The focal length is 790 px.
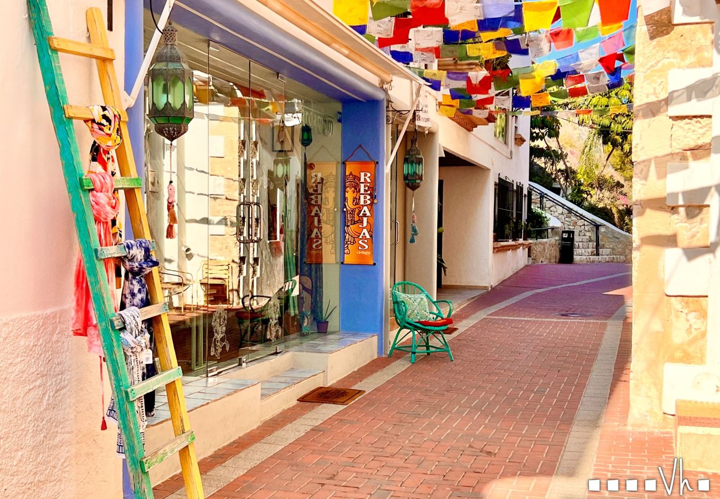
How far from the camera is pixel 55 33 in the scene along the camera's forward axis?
3.45 metres

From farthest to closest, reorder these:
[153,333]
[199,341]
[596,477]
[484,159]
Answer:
1. [484,159]
2. [199,341]
3. [596,477]
4. [153,333]

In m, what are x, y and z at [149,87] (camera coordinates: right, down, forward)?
(-1.26, -0.97, 4.74)

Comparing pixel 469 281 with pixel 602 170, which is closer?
pixel 469 281

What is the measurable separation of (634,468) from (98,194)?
11.6ft

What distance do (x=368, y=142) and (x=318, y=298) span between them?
1.86 metres

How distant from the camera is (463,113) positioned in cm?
1359

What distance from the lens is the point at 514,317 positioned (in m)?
12.6

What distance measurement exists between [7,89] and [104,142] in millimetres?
440

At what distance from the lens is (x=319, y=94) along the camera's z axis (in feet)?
28.3

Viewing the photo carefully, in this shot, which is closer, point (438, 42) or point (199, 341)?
point (199, 341)

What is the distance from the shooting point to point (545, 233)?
91.0ft

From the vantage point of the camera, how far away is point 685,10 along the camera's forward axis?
560 centimetres

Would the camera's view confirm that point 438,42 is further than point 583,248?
No

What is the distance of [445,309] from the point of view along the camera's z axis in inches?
509

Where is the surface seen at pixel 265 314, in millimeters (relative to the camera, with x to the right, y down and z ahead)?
(-921, 631, 7656)

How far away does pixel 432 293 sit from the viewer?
12.0 m

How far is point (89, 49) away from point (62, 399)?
5.11 feet

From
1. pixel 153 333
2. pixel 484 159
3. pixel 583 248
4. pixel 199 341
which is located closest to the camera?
pixel 153 333

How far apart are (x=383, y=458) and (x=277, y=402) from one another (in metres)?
1.51

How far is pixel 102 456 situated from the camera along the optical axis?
379cm

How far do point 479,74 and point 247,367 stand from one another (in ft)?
16.1

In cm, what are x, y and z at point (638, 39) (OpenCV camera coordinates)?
(206, -155, 584)
